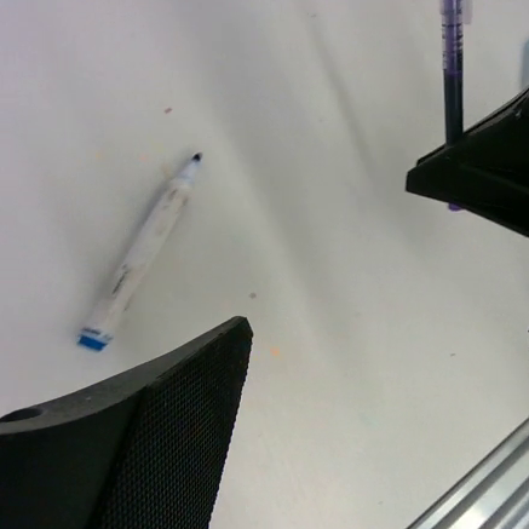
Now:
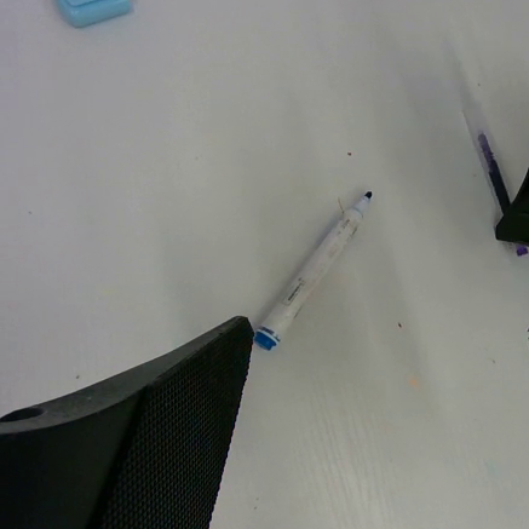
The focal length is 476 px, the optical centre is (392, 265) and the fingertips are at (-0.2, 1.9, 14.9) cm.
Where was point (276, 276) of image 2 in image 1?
[95, 265]
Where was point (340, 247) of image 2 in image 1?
[170, 223]
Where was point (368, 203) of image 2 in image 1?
[198, 167]
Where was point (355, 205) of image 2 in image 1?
[182, 171]
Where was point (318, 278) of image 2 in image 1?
[147, 262]
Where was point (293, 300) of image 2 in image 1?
[119, 292]
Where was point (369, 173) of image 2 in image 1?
[197, 131]
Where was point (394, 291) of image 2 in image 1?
[243, 259]
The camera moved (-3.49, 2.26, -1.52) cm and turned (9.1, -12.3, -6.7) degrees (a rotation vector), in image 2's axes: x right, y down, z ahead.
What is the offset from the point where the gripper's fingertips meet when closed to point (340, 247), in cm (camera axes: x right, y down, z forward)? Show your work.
In image 1: (170, 223)
Lens distortion: small
With the camera's turn undone = (170, 223) rotated by (-9.1, 12.3, 6.7) degrees = (287, 281)
Disparity in x = 287 - 340 = -53 px
Pixels from centre = 287 - 392 = -105 px
Depth = (focal length * move right - pixels from centre * move ahead) / disparity = (476 * (-3.49) - (-105) * (-1.52)) / (-53) = (-1661.24 - 159.6) / (-53) = -1820.84 / (-53) = 34.4 cm
Right of the camera = (x - centre x) * depth / focal length = (340 - 392) * 34.4 / 476 = -3.8 cm
Down from the camera = (y - centre y) * depth / focal length = (247 - 265) * 34.4 / 476 = -1.3 cm
Offset = (right, down, depth) - fingertips = (-3.8, -1.3, 34.4) - (-0.2, 1.9, 14.9) = (-3.6, -3.2, 19.5) cm
Would closing now pinch that exact spot? no
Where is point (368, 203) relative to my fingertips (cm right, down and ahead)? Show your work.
In image 1: (198, 167)
Lens distortion: small
With the camera's turn undone = (198, 167) rotated by (-9.1, 12.3, 6.7) degrees = (319, 233)
Disparity in x = 319 - 368 = -49 px
Pixels from centre = 319 - 392 = -73 px
Depth = (focal length * move right - pixels from centre * move ahead) / disparity = (476 * (-3.49) - (-73) * (-1.52)) / (-49) = (-1661.24 - 110.96) / (-49) = -1772.2 / (-49) = 36.2 cm
Right of the camera = (x - centre x) * depth / focal length = (368 - 392) * 36.2 / 476 = -1.8 cm
Down from the camera = (y - centre y) * depth / focal length = (203 - 265) * 36.2 / 476 = -4.7 cm
Offset = (right, down, depth) - fingertips = (-1.8, -4.7, 36.2) - (-0.2, 1.9, 14.9) = (-1.6, -6.6, 21.3) cm
Would closing now pinch that exact spot? no
